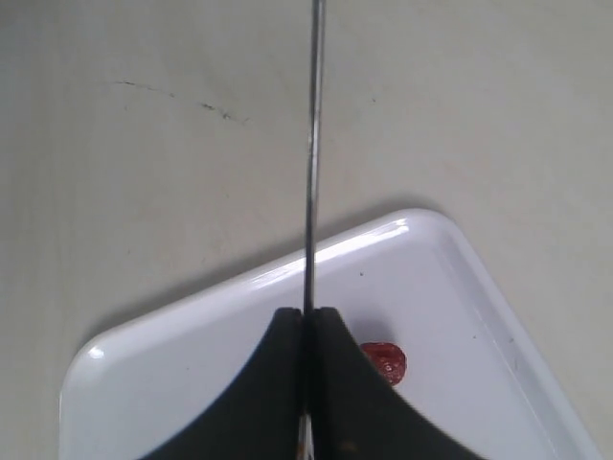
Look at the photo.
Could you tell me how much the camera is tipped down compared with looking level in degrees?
55
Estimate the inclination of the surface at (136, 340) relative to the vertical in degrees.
53
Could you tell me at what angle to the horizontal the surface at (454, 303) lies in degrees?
1
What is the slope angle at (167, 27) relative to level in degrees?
0
